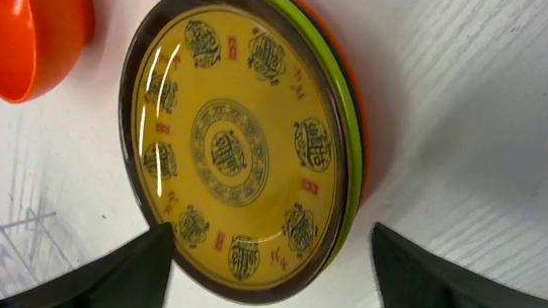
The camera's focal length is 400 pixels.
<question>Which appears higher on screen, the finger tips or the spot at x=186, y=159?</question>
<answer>The spot at x=186, y=159</answer>
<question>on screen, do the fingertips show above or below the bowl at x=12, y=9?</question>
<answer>Below</answer>
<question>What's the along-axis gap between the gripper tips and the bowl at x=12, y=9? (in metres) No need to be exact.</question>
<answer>0.18 metres</answer>
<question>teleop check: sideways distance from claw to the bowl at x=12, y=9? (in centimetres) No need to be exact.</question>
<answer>Left by 18 centimetres</answer>
